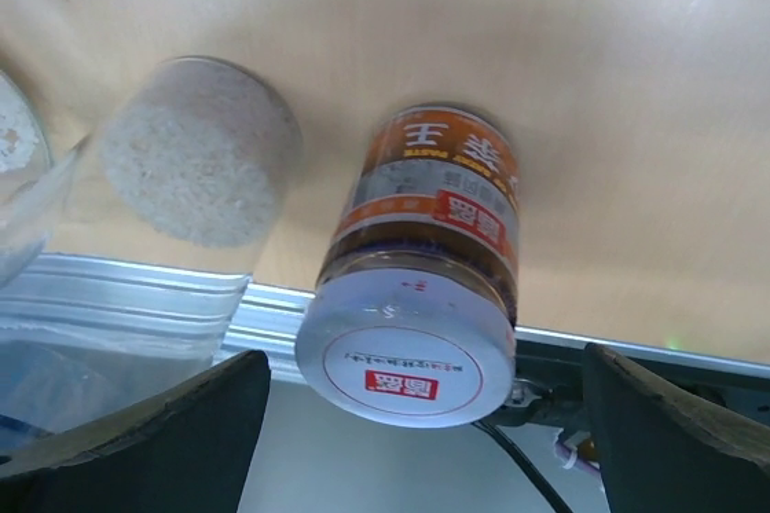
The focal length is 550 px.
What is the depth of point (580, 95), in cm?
18.3
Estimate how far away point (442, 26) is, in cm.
17.2
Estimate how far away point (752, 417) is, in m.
0.31
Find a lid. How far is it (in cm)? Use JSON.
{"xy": [407, 350], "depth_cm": 14.1}
